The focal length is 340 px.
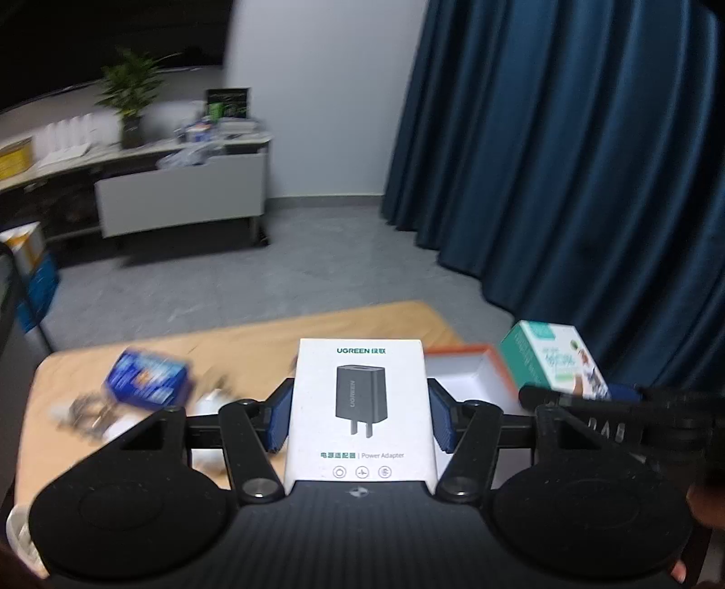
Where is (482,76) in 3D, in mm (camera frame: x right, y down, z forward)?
(503, -961, 1082)

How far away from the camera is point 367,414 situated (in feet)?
0.344

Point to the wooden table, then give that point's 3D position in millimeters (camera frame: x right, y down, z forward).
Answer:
(253, 345), at (-111, 37, 334)

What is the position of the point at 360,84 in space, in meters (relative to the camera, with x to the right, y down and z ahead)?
(-0.002, -1.101, 1.390)

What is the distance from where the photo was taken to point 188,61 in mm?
961

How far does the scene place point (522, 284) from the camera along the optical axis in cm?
117.7

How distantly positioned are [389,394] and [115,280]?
1.168m

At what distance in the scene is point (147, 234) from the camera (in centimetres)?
114.2

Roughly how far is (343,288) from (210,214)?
569mm

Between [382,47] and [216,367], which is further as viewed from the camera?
[382,47]

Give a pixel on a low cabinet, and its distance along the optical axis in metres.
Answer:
[181,195], 1.005 metres

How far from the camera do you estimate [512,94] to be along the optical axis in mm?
961

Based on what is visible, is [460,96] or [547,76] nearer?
[547,76]

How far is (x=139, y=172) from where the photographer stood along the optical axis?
2.944 feet

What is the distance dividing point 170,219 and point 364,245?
746mm

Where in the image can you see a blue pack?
[148, 376]

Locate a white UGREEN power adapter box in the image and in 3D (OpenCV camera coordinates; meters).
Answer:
[360,407], at (0.000, 0.032, 0.107)

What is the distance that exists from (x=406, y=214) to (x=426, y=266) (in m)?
0.524

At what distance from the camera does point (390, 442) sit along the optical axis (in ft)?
0.322

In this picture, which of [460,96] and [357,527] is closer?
[357,527]

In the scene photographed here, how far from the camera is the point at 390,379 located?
116mm
